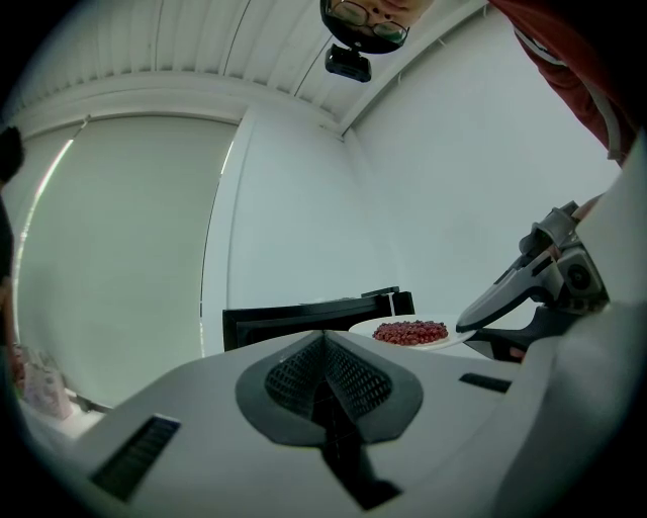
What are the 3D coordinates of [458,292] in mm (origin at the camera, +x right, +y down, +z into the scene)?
(737, 189, 665)

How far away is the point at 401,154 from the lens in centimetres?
96.3

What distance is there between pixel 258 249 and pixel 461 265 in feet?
3.33

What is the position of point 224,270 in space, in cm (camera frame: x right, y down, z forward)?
(-36.9, 4.6, 51.2)

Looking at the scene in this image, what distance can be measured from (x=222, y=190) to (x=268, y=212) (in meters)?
0.23

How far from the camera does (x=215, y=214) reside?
1.779 feet

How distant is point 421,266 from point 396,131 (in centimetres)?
111.8

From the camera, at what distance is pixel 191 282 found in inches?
23.78

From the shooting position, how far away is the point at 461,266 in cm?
65.8

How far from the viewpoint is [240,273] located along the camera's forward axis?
21.25 inches

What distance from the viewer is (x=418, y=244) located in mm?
884

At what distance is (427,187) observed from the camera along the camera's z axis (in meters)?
0.82

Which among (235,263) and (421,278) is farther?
(421,278)

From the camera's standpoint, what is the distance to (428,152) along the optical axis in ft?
2.60

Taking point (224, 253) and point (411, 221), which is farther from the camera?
point (411, 221)

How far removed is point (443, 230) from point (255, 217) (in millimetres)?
1006

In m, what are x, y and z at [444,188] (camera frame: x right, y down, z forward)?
(0.728, -0.421, 0.732)

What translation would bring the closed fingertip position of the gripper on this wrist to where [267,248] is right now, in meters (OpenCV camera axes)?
(-0.243, -0.095, 0.506)

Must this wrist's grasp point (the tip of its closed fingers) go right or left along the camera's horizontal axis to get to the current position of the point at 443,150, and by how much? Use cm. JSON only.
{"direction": "right", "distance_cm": 75.8}

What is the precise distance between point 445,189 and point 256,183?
106.0cm

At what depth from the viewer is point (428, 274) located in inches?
32.39

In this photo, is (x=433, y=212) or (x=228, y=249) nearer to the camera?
(x=228, y=249)

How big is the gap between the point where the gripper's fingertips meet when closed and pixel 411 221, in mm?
1043

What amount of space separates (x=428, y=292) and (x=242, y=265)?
1004mm
